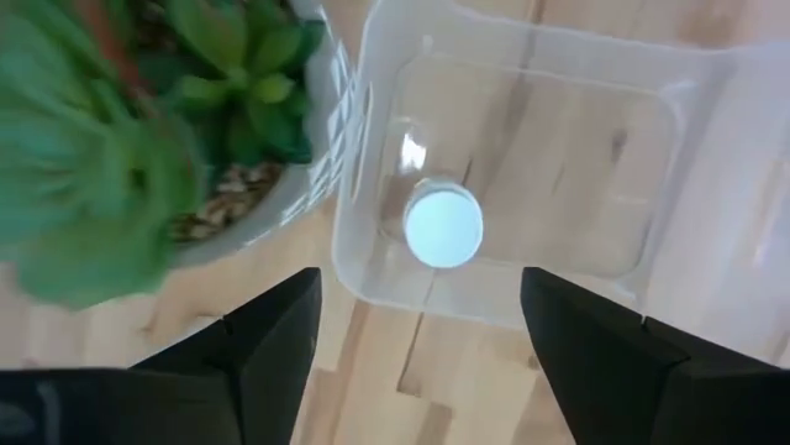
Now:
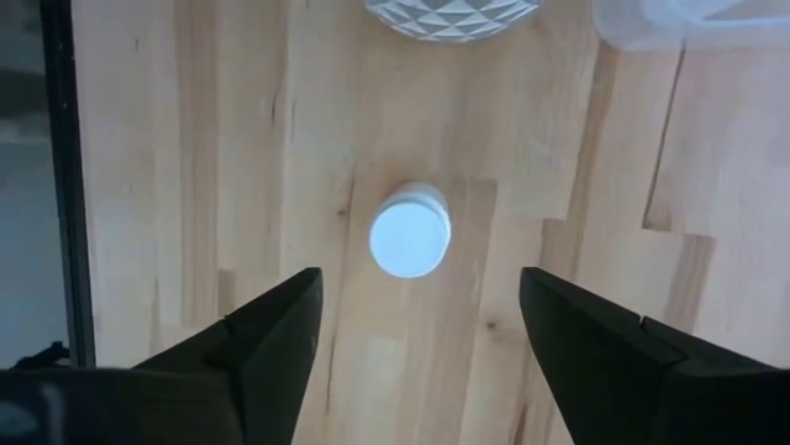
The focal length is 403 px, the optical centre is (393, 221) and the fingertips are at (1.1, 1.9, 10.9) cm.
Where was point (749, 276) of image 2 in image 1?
[478, 443]
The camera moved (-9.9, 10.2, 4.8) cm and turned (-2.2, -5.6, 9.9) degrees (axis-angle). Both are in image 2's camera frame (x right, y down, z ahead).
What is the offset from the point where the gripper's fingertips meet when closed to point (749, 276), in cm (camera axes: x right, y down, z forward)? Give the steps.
Same point in image 1: (478, 443)
Lens distortion: small
Corrected for the turn = (478, 443) rotated by (2.2, 5.6, -9.9) degrees = (554, 408)
Parallax in x = 554 - 749 = -195 px
Pixels from centre = 554 - 393 = 161 px
Depth = (focal length * move right - pixels from centre * move ahead) / parallax = (403 * (-9.9) - 161 * 4.8) / (-195) = (-3989.7 - 772.8) / (-195) = -4762.5 / (-195) = 24.4 cm
Right of the camera: about 21.9 cm
Down from the camera: about 3.4 cm
From the fingertips = (right, down, depth) - fingertips = (21.9, 3.4, 24.4) - (1.1, 1.9, 10.9) = (20.8, 1.5, 13.5) cm
Would closing now pinch that exact spot? no
